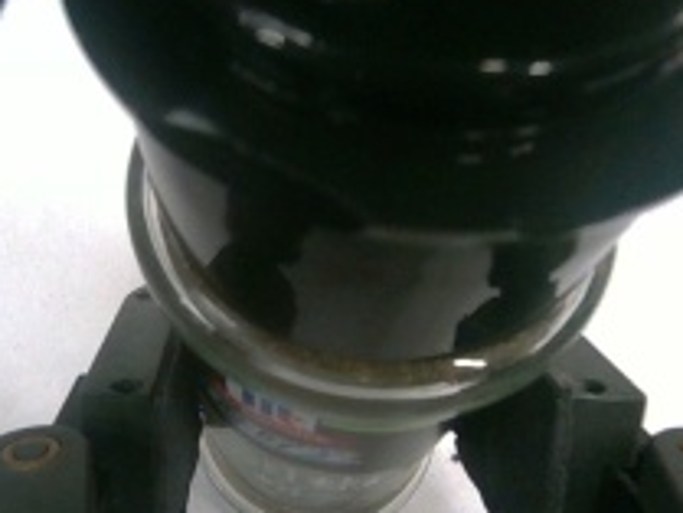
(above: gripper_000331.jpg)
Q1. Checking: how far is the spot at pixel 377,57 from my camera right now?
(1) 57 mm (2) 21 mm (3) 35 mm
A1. (3)

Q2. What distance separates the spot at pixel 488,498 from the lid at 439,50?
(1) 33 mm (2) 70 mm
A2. (2)

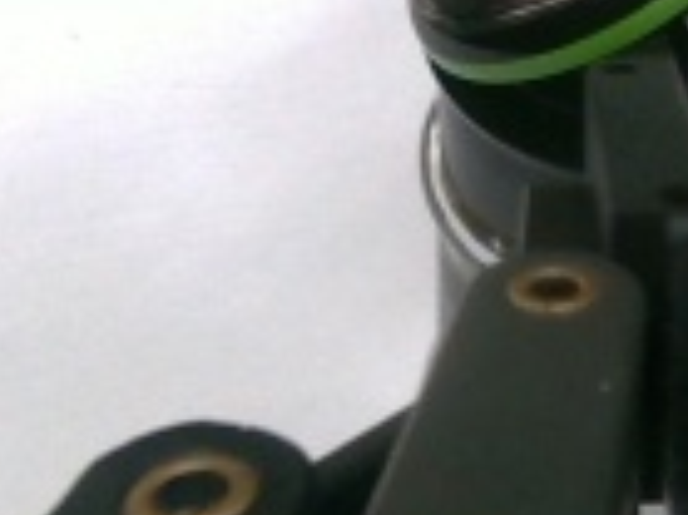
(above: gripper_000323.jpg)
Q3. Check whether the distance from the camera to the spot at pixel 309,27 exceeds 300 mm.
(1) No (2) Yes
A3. (1)

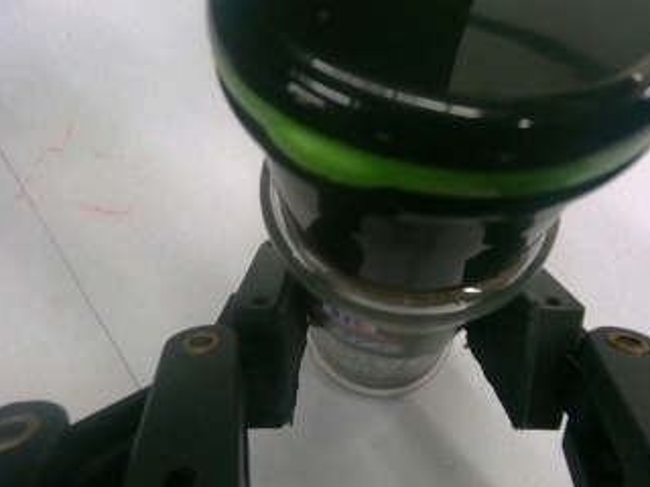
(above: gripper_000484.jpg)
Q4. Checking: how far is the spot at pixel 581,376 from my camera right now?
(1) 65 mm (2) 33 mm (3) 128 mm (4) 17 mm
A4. (1)

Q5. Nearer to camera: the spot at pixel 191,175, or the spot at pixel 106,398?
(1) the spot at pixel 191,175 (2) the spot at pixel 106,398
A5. (2)

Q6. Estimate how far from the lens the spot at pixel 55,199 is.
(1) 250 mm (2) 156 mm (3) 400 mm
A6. (2)

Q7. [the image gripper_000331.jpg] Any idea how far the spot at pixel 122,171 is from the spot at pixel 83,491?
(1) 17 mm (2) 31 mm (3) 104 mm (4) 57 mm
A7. (3)

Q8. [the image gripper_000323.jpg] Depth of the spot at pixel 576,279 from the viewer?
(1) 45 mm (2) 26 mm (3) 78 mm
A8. (3)

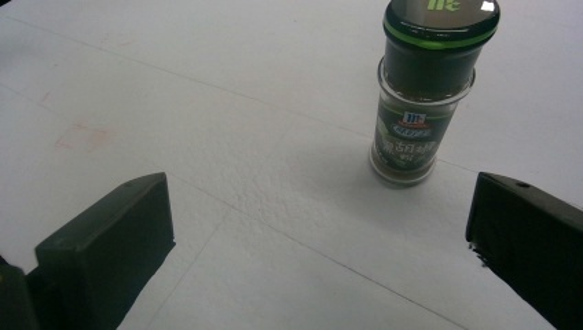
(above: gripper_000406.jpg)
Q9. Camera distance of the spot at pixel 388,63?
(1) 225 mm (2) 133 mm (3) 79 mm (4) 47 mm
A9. (2)

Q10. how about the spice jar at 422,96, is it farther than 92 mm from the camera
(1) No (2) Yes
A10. (2)

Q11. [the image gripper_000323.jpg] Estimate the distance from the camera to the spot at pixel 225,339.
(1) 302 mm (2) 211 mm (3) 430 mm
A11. (2)

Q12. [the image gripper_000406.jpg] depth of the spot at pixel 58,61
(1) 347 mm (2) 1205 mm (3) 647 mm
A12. (1)

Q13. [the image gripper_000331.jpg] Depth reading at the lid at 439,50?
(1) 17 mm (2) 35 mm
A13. (2)

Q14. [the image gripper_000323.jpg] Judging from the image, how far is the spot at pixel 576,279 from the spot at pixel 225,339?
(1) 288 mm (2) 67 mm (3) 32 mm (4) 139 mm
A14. (4)

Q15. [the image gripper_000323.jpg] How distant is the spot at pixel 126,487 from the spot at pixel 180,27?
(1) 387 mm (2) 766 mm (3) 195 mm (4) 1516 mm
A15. (3)

